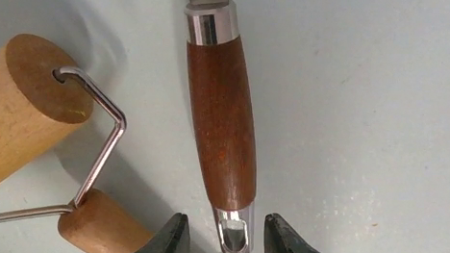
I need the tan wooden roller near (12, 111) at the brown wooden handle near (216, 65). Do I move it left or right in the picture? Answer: right
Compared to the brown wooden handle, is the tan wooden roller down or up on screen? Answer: down
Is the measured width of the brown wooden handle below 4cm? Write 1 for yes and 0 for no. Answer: 1
